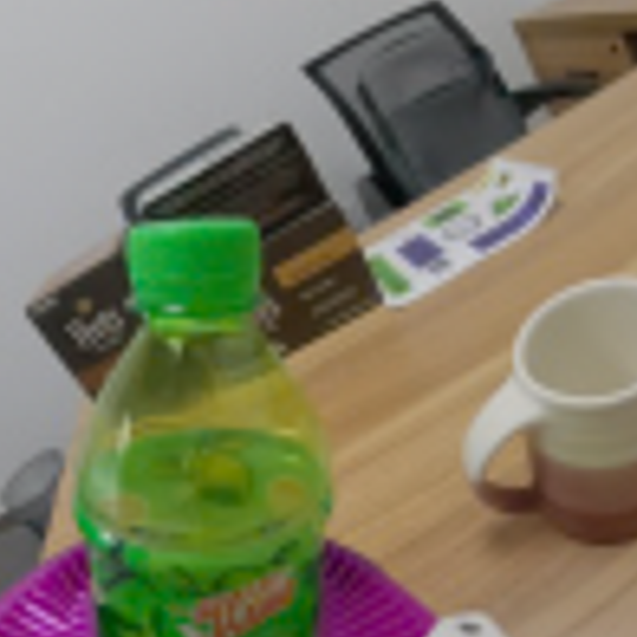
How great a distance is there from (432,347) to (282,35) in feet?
4.645

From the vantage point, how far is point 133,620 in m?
0.094

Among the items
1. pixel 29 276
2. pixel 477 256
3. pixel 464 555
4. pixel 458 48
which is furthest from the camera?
pixel 29 276

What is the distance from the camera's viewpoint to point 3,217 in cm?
149.6

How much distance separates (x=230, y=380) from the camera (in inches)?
3.86

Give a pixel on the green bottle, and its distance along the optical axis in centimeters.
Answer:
[204, 497], 9.1 centimeters

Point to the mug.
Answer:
(588,386)

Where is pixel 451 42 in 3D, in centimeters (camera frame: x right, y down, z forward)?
(32.5, -60.9, 114.9)

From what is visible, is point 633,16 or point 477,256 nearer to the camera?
point 477,256

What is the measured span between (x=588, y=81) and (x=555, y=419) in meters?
1.192

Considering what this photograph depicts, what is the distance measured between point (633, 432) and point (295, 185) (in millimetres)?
307

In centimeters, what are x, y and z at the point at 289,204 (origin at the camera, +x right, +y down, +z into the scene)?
(-2.0, -8.5, 41.9)

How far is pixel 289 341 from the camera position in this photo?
457 millimetres

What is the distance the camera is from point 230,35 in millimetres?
1475

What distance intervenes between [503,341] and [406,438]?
0.300 ft

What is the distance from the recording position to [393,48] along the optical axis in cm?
114.2

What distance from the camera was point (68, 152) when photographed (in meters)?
1.480

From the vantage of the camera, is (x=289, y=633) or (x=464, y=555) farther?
(x=464, y=555)

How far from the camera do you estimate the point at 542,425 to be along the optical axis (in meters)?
0.196
